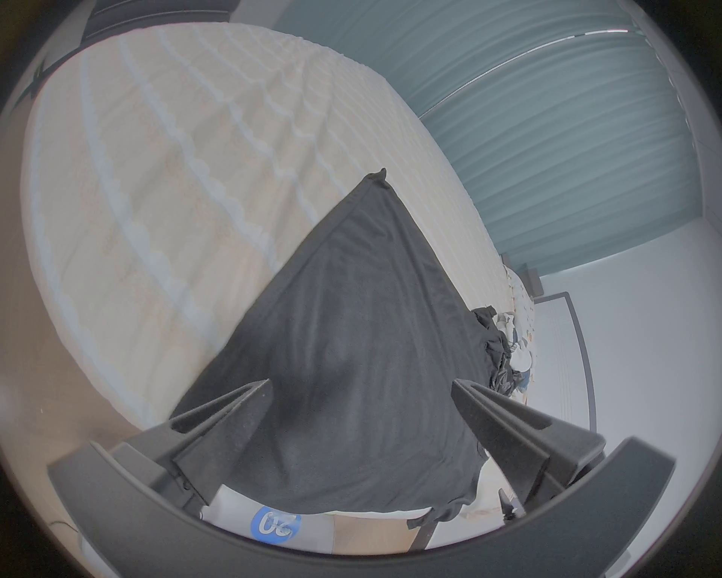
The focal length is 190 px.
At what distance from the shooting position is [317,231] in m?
0.196

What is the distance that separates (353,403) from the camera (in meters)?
0.176

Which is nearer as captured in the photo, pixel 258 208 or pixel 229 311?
pixel 229 311

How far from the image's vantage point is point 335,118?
0.288m

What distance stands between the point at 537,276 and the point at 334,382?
214.3 centimetres

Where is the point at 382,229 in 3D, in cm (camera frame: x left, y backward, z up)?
(-3.2, -27.2, 8.5)

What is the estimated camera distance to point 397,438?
201mm

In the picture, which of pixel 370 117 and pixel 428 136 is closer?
pixel 370 117

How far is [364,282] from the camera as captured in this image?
0.737 ft

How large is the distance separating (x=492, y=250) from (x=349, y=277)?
3.827 feet

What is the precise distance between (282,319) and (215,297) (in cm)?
5.5

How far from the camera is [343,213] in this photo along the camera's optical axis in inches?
9.03

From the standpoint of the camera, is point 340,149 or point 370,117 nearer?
point 340,149

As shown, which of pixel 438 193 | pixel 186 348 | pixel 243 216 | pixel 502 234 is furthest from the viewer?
pixel 502 234

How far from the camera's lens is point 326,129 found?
10.24 inches

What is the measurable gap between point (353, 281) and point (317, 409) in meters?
0.132

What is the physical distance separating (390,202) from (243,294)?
0.272m

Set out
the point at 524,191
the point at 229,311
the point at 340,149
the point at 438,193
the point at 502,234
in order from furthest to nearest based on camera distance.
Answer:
the point at 502,234 → the point at 524,191 → the point at 438,193 → the point at 340,149 → the point at 229,311

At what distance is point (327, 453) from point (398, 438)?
0.103 meters

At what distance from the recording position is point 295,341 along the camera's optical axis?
0.504 ft

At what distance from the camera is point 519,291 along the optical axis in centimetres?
108.9

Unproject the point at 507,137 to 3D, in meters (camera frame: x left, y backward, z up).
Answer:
(-0.997, -0.909, 1.021)

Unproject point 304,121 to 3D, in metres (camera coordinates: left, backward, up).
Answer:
(0.083, -0.228, 0.248)
